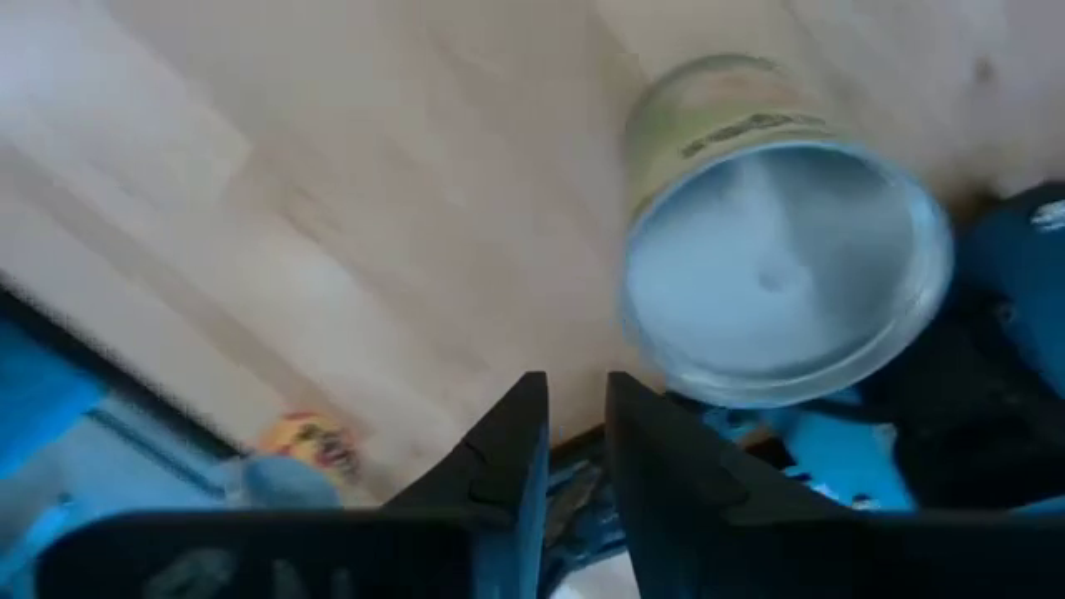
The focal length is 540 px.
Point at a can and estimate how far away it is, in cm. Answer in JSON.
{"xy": [789, 243], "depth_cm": 12.8}
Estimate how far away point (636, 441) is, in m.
0.091
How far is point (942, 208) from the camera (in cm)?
19.6
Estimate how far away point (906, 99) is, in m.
0.179
